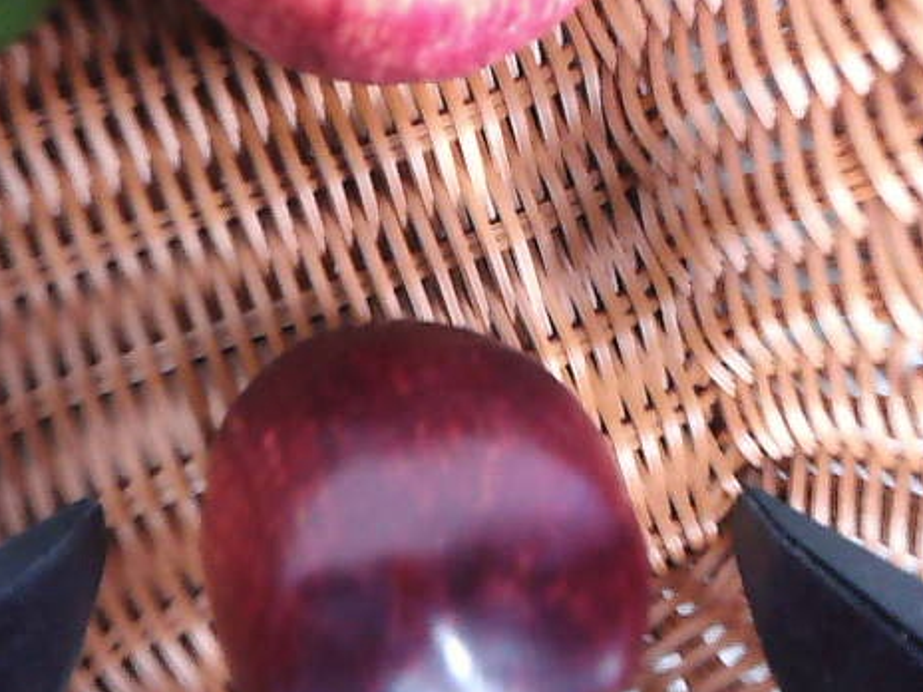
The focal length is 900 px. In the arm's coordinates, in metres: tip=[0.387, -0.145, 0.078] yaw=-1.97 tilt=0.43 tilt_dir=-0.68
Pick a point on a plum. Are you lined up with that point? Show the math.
Plum: at (428, 549)
Going straight down, the gripper lands at: (429, 518)
Offset right in the picture ≈ -0.002 m
Offset up in the picture ≈ -0.001 m
Picture right, in the arm's axes = (cos(yaw), sin(yaw)) = (cos(-1.97), sin(-1.97)) = (-0.389, -0.921)
Picture up, in the arm's axes = (-sin(yaw), cos(yaw)) = (0.921, -0.389)
Move = offset right × picture right + offset up × picture up = -0.002 × (-0.389, -0.921) + (-0.001) × (0.921, -0.389) = (0.000, 0.002) m
Goal = tip + move = (0.387, -0.145) + (0.000, 0.002) = (0.387, -0.143) m
Distance to move = √(0.000² + 0.002²) = 0.002 m
Lined up (within 0.02 m)? 0.002 < 0.02, so yes
